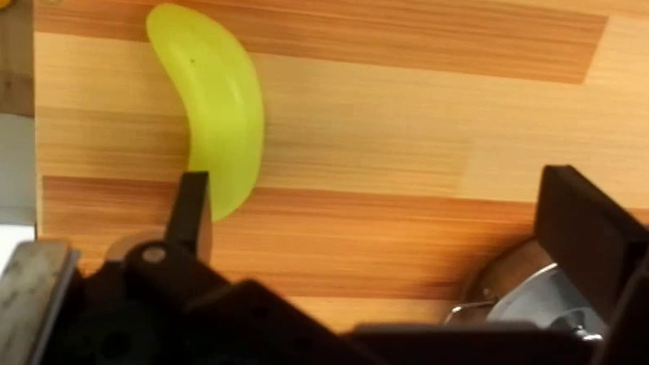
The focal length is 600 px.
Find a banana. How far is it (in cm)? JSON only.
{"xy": [228, 111], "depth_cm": 21.5}
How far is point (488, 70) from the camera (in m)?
0.250
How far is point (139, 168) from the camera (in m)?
0.250
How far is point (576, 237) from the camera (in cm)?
14.1
